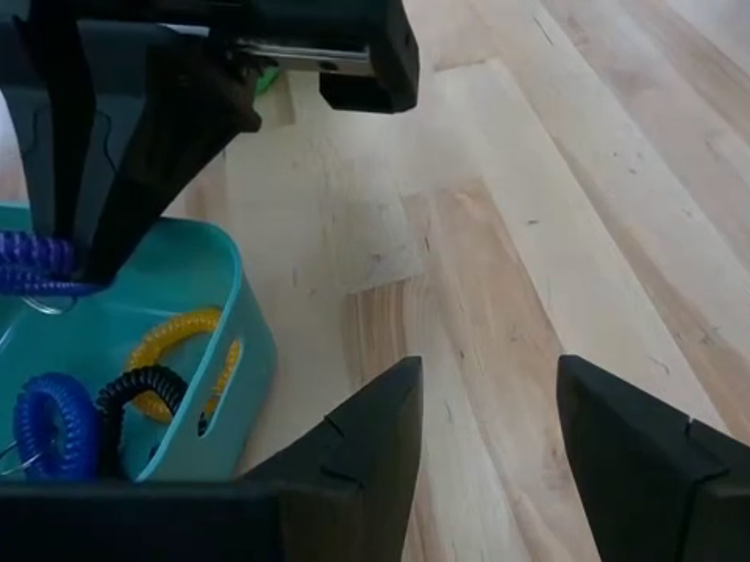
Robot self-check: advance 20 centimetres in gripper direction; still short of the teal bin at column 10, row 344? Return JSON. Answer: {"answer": false}
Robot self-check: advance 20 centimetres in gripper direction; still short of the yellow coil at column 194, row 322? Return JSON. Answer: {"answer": false}
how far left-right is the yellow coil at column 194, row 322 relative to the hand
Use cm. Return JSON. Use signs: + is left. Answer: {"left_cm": 11.8}
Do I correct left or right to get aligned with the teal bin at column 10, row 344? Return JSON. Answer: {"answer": "left"}
